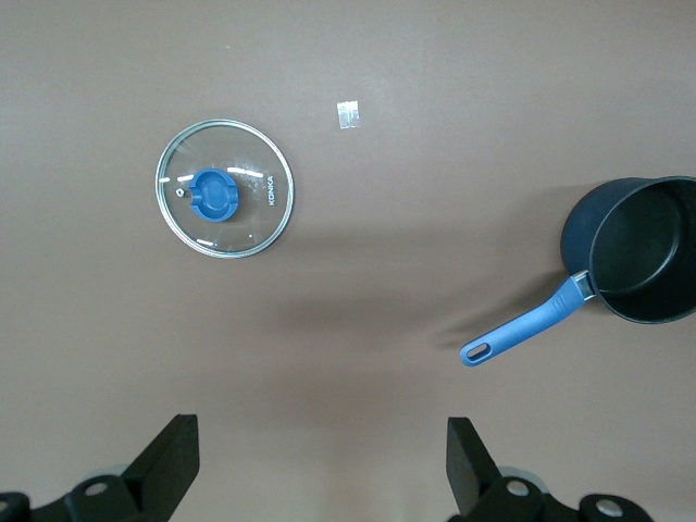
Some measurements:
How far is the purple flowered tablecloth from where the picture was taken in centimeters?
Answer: Not in the image
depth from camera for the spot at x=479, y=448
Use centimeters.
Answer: 12.5
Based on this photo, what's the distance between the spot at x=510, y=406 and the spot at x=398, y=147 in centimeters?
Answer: 39.7
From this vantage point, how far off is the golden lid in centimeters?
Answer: No golden lid in view
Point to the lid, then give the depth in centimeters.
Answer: x=225, y=189, 48.3 centimeters
